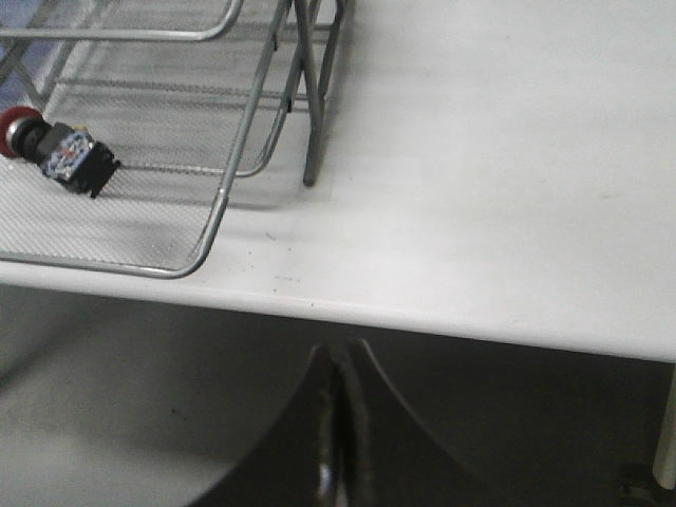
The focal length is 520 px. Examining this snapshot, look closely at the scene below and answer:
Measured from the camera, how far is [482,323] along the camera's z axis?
1.224ft

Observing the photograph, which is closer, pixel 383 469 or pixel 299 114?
pixel 383 469

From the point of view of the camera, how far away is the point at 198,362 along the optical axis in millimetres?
1136

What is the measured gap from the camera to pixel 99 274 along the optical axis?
42.7 centimetres

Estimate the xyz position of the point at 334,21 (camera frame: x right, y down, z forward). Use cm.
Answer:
(0.0, -22.4, 53.4)

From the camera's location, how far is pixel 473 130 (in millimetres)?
463

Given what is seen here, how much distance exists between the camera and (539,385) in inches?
39.66

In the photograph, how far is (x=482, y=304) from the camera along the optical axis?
1.247ft

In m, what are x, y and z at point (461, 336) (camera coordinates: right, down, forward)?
(0.092, 0.069, 0.379)

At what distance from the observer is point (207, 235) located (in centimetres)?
29.9

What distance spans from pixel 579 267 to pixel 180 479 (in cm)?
91.6

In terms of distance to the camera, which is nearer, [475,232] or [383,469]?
[383,469]

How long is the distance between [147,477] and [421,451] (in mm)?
1127

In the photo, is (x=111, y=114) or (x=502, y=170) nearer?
(x=502, y=170)

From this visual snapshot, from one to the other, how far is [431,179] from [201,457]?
84.3cm

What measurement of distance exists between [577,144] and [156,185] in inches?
14.40

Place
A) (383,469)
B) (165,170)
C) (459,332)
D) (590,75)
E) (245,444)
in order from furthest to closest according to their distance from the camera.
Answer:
(245,444)
(590,75)
(165,170)
(459,332)
(383,469)

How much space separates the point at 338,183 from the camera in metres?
0.448

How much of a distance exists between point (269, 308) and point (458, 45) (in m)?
0.323

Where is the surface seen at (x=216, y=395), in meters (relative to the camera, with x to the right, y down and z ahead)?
(-0.249, 0.323, 1.094)

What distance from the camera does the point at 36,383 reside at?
1.173 meters

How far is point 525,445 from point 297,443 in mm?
1017

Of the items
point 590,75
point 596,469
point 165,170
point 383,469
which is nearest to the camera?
point 383,469
